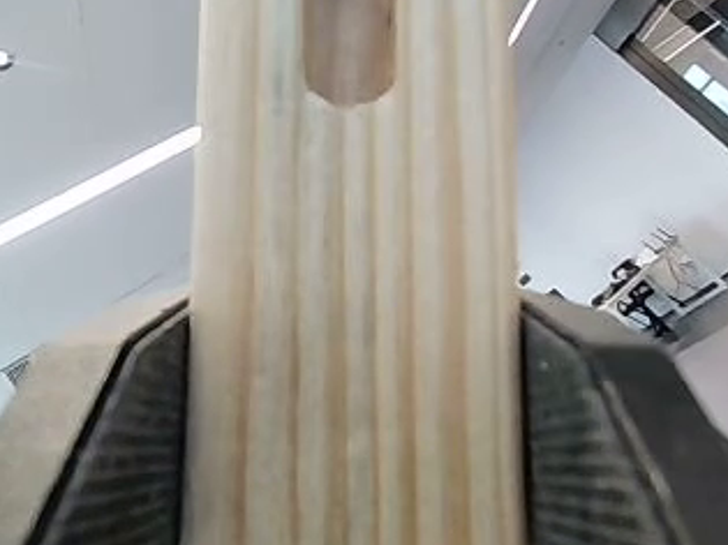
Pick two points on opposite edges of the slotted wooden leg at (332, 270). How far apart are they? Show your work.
Real size ≈ 4.0 cm
Edges: (195, 270), (514, 270)
Size in pixels = 514 - 195 = 319 px
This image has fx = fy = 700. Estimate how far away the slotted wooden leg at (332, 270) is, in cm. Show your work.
Distance = focal length · real size / size in pixels = 700 · 4.0 / 319 = 8.8 cm
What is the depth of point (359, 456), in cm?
8.2
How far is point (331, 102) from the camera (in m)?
0.094
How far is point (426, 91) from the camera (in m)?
0.090
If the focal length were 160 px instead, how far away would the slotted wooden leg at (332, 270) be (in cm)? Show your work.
Distance = focal length · real size / size in pixels = 160 · 4.0 / 319 = 2.0 cm
